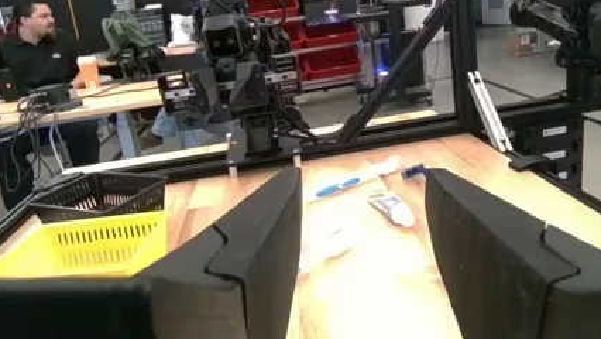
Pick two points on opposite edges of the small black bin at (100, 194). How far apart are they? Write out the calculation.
Real size ≈ 18.0 cm
Edge pixels: (29, 202), (163, 187)
Size in the image = √((163 - 29)² + (202 - 187)²) = 135 px
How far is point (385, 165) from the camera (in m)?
0.688
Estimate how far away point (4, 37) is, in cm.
264.0
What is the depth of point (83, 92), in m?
2.347
